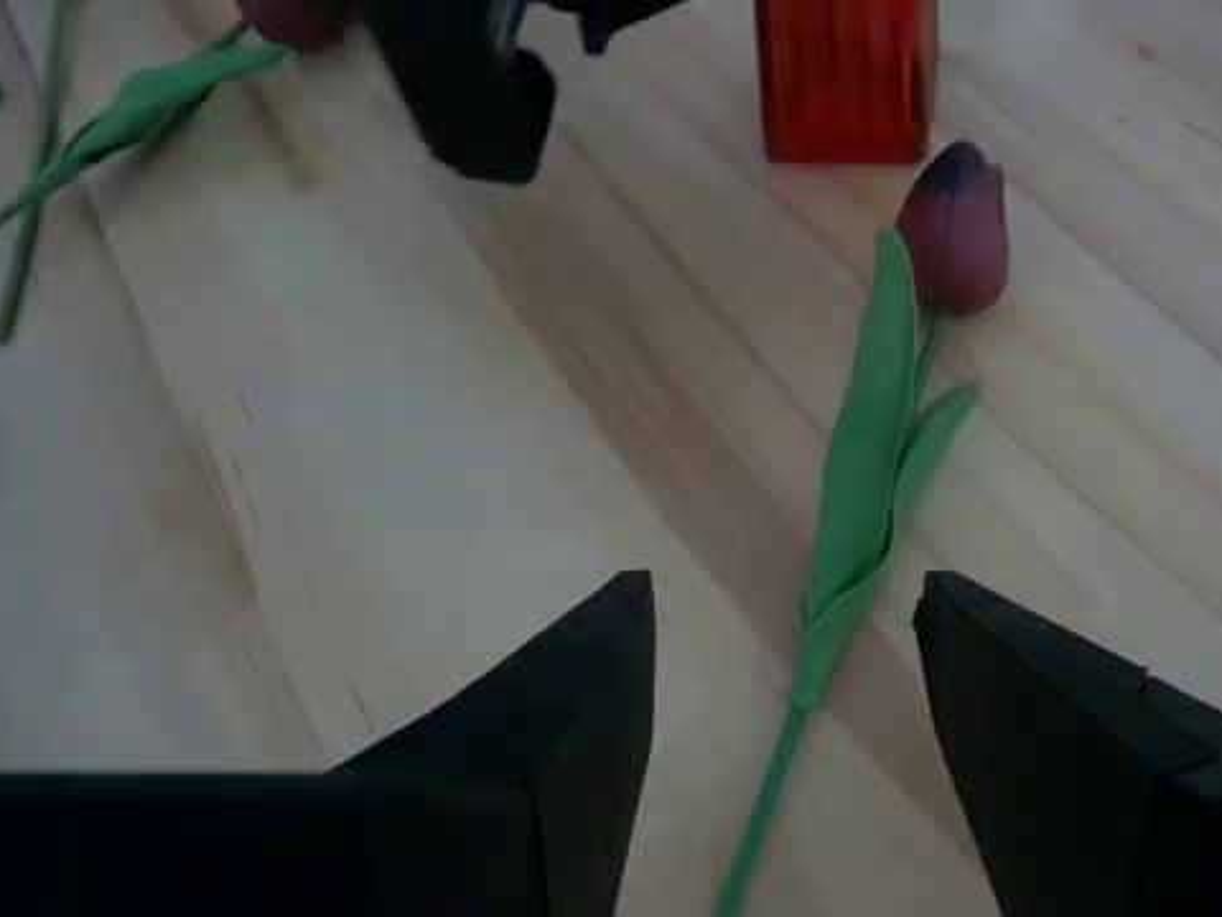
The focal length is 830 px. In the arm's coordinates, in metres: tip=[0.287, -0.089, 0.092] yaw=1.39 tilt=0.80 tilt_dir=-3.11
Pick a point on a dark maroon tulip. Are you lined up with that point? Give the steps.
Dark maroon tulip: at (953, 227)
Going straight down, the gripper lands at: (850, 704)
Gap right in the picture ≈ 0.036 m
Gap up in the picture ≈ 0.116 m
Picture right, in the arm's axes = (cos(yaw), sin(yaw)) = (cos(1.39), sin(1.39)) = (0.180, 0.984)
Picture up, in the arm's axes = (-sin(yaw), cos(yaw)) = (-0.984, 0.180)
Move = gap right × picture right + gap up × picture up = 0.036 × (0.180, 0.984) + 0.116 × (-0.984, 0.180) = (-0.108, 0.056) m
New position = tip + move = (0.287, -0.089) + (-0.108, 0.056) = (0.179, -0.033) m
Length of the move = √((-0.108)² + 0.056²) = 0.122 m
Lined up (within 0.02 m)? 0.122 ≥ 0.02, so no
